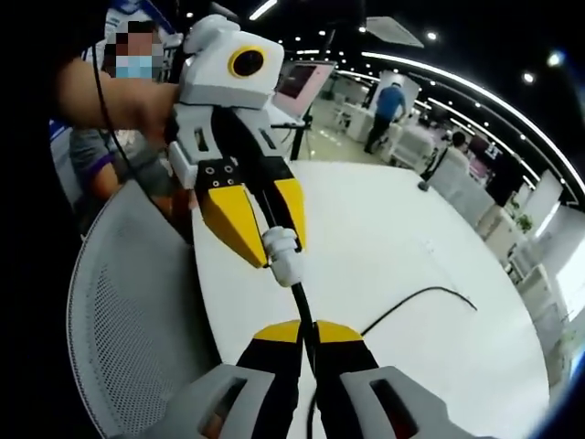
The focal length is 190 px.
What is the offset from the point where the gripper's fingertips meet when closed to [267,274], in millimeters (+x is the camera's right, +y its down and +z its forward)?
(-63, 23, 204)

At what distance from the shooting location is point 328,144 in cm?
330.0

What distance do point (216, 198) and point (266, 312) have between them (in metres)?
0.24

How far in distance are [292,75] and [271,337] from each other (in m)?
0.87

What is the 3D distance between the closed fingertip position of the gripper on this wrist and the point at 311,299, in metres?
0.20

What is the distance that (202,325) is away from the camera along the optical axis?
24.5 cm

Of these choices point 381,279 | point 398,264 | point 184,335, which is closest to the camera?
point 184,335

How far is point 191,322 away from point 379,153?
154.75 inches

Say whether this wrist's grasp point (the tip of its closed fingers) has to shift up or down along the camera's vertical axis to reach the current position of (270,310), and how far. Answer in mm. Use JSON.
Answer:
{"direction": "down", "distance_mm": 71}

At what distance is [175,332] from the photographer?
0.682 ft

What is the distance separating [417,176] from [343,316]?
1.07 meters

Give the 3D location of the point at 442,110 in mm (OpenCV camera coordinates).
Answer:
(2460, -2020, 2204)

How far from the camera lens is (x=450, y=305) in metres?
0.36

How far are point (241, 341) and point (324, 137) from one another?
3.85 meters

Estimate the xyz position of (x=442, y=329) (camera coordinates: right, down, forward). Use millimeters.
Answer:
(323, 235, 304)

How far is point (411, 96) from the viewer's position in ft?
13.28

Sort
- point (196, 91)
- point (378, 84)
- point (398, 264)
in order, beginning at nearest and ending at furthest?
1. point (196, 91)
2. point (398, 264)
3. point (378, 84)

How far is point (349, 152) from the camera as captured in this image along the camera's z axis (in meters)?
3.22

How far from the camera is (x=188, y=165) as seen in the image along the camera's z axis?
0.10 m

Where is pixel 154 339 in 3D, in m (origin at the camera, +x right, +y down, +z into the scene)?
(-0.193, 0.149, 0.166)

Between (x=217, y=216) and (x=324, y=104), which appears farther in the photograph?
(x=324, y=104)

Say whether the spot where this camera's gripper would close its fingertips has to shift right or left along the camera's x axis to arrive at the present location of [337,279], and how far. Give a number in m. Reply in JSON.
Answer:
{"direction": "right", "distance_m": 0.066}

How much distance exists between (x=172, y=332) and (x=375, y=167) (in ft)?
3.18

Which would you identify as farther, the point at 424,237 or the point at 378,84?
the point at 378,84

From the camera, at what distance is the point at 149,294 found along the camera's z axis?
19.7 centimetres

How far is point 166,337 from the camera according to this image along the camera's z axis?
0.19m

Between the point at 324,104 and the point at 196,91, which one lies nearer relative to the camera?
the point at 196,91
